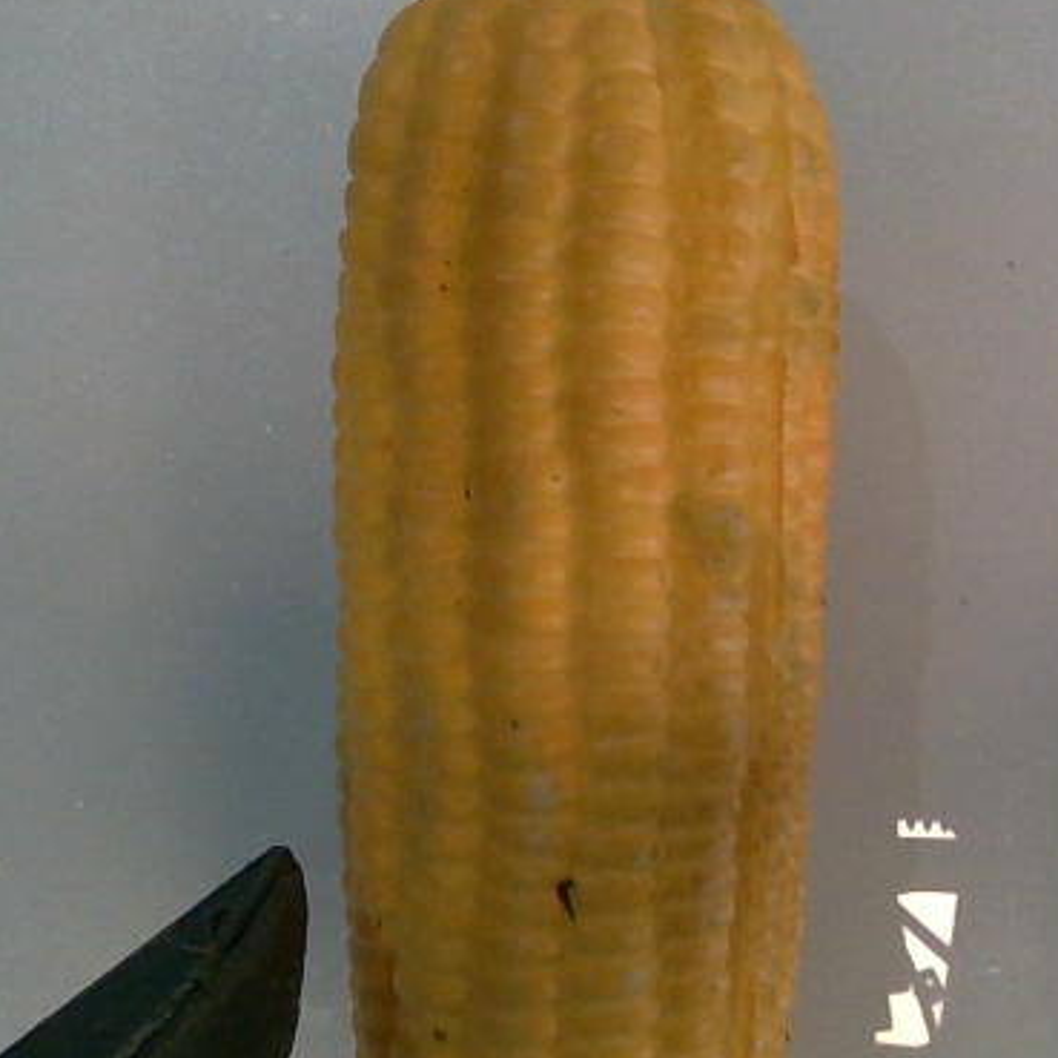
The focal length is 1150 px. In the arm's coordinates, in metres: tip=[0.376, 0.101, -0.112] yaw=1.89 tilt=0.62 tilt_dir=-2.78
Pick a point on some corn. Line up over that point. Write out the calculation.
Corn: at (580, 658)
Where the gripper would land: (767, 891)
Gap right in the image ≈ -0.016 m
Gap up in the image ≈ 0.021 m
Image right, in the arm's axes = (cos(yaw), sin(yaw)) = (cos(1.89), sin(1.89)) = (-0.314, 0.949)
Image up, in the arm's axes = (-sin(yaw), cos(yaw)) = (-0.949, -0.314)
Move = gap right · image right + gap up · image up = -0.016 · (-0.314, 0.949) + 0.021 · (-0.949, -0.314) = (-0.015, -0.022) m
Target = tip + move = (0.376, 0.101) + (-0.015, -0.022) = (0.361, 0.079) m
Distance to move = √((-0.015)² + (-0.022)²) = 0.027 m
Already lined up (within 0.02 m)? 0.027 ≥ 0.02, so no
